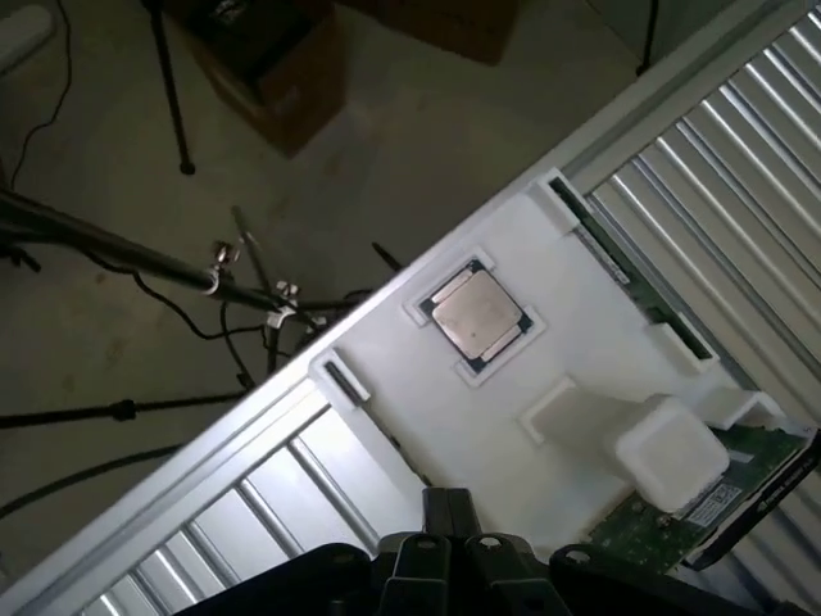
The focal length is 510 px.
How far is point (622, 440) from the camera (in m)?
0.163
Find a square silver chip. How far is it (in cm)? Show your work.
Location: (477, 315)
Endpoints: (451, 341), (507, 294)
Apparent size = sqrt((507 - 451)^2 + (341 - 294)^2) = 73 px
Real size: about 4.3 cm
Depth = focal length * real size / apparent size = 510 * 4.3 / 73 = 30.0 cm
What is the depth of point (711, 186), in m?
0.326
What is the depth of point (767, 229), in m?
0.324
